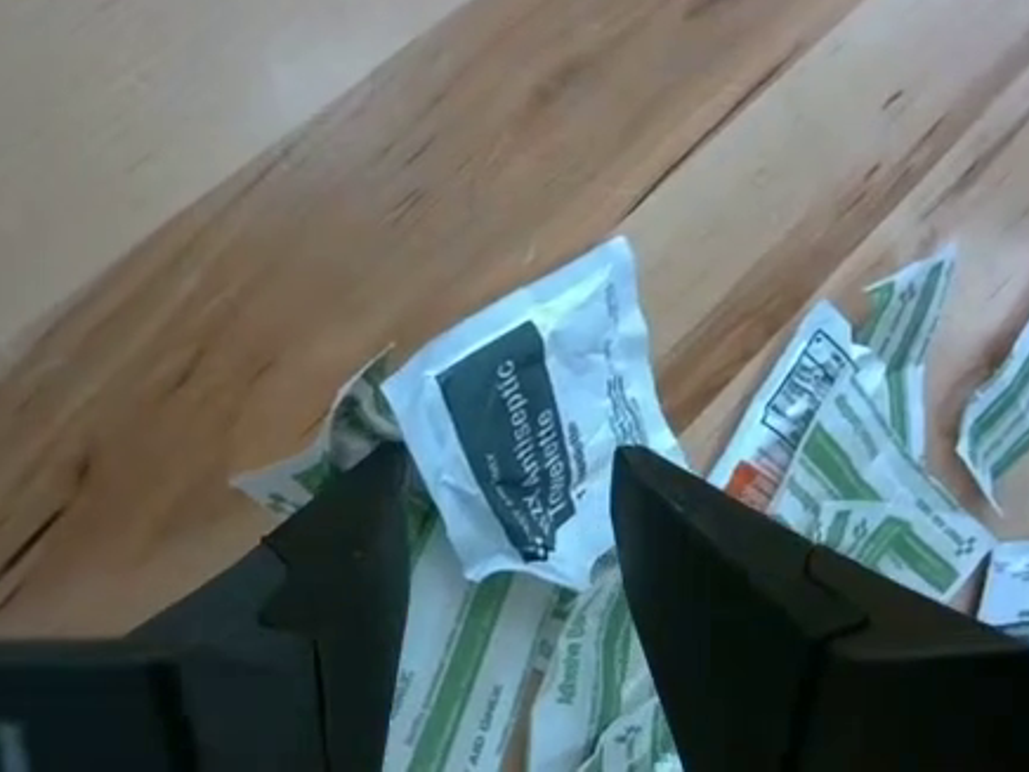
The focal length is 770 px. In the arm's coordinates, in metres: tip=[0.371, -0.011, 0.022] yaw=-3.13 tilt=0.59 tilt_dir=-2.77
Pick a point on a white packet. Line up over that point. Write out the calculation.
White packet: at (532, 433)
Spot straight below the gripper: (480, 468)
Error right in the picture ~ 0.010 m
Error up in the picture ~ 0.004 m
Picture right, in the arm's axes = (cos(yaw), sin(yaw)) = (cos(-3.13), sin(-3.13)) = (-1.000, -0.012)
Picture up, in the arm's axes = (-sin(yaw), cos(yaw)) = (0.012, -1.000)
Move = error right * picture right + error up * picture up = 0.010 * (-1.000, -0.012) + 0.004 * (0.012, -1.000) = (-0.010, -0.004) m
New position = tip + move = (0.371, -0.011) + (-0.010, -0.004) = (0.361, -0.015) m
Length of the move = sqrt((-0.010)**2 + (-0.004)**2) = 0.011 m
Lined up already (within 0.02 m)? 0.011 < 0.02, so yes
